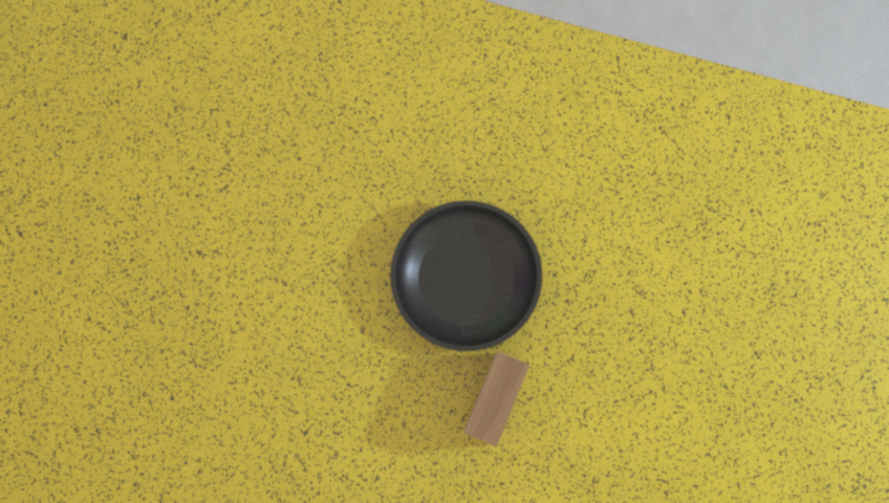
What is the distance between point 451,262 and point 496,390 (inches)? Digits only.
5

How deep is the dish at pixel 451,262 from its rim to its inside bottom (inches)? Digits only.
1

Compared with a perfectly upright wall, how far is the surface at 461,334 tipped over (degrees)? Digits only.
55

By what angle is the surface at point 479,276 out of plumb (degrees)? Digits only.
90

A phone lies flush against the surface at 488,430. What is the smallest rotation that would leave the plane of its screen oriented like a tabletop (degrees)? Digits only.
0

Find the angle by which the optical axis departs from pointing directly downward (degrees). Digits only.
9

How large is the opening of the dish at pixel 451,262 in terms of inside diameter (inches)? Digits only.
5

